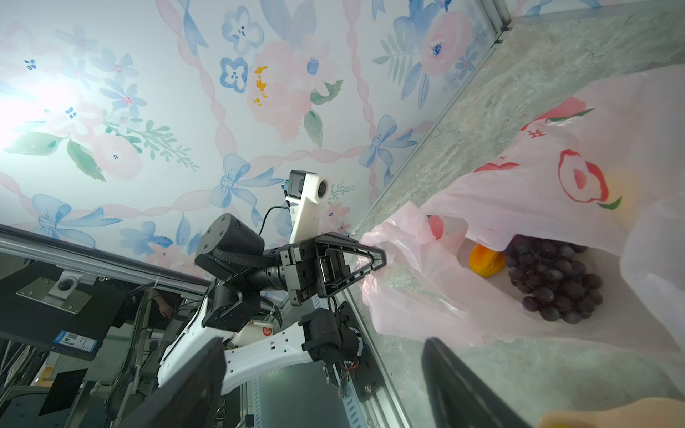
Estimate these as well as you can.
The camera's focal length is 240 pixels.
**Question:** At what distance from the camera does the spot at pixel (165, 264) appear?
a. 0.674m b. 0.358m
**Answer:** a.

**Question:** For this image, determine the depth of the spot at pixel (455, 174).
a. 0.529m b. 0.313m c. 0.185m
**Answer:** a.

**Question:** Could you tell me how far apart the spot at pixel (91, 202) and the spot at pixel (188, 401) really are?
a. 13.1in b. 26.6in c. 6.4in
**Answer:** b.

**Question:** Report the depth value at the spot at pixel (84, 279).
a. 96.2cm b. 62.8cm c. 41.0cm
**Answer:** b.

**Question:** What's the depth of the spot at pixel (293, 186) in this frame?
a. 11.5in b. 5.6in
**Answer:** a.

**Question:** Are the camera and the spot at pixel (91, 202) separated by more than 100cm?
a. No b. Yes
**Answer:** a.

